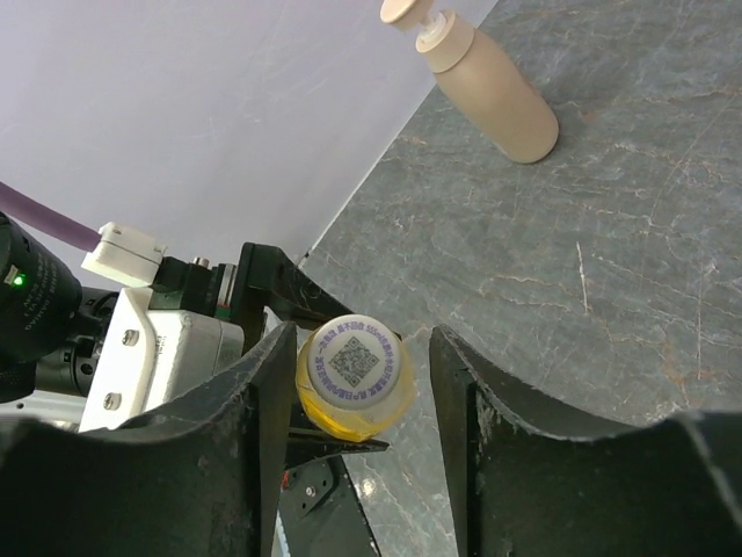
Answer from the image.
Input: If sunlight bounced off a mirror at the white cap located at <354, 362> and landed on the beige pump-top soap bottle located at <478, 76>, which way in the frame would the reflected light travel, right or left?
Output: Right.
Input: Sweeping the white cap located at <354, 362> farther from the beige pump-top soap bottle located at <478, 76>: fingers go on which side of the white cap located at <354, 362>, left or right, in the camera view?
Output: Right.
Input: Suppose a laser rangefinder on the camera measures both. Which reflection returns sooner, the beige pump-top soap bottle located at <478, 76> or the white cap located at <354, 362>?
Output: The white cap.
